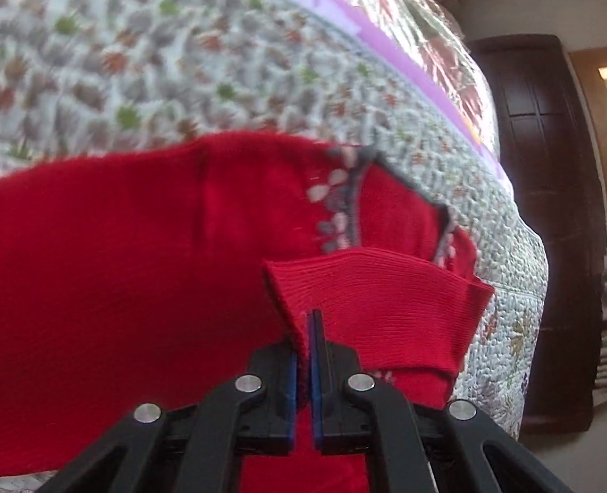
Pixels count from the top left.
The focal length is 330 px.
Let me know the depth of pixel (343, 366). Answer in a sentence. I'd estimate 8.7 centimeters.
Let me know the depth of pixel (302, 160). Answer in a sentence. I'd estimate 20.2 centimeters.
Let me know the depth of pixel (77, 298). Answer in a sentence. I'd estimate 12.5 centimeters.
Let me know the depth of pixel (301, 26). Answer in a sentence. I'd estimate 18.8 centimeters.
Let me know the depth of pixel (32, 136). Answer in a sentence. I'd estimate 10.4 centimeters.
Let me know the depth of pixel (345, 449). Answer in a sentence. I'd estimate 6.5 centimeters.
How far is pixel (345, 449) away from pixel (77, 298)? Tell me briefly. 13.2 centimeters or so.
